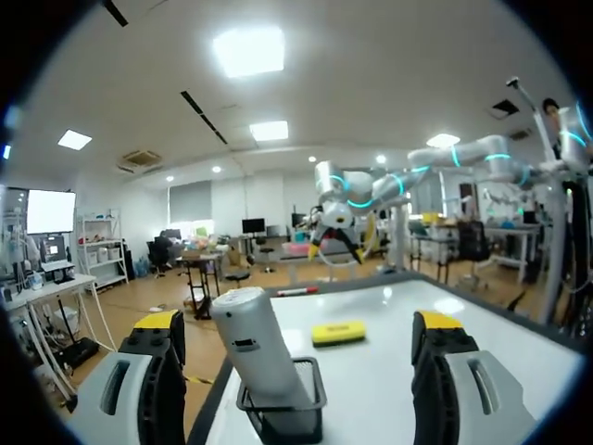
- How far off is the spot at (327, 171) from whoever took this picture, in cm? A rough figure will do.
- ~68 cm.
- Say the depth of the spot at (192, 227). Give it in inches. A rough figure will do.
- ~194 in.
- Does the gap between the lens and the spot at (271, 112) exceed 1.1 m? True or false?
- True.
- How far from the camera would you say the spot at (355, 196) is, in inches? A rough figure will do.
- ~27 in.
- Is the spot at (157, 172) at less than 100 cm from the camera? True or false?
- False.
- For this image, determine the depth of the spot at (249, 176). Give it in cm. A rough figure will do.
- ~510 cm.
